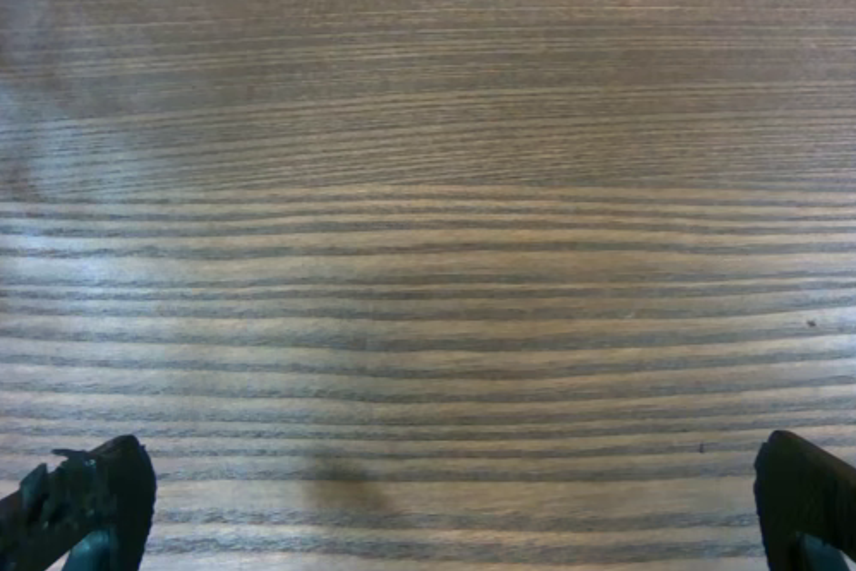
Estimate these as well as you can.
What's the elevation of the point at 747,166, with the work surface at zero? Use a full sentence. The point at 747,166 is 0.000 metres above the work surface.
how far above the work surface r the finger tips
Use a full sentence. The tool tip's height over the work surface is 0.072 metres.
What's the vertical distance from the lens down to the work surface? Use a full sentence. The lens's height over the work surface is 0.172 metres.
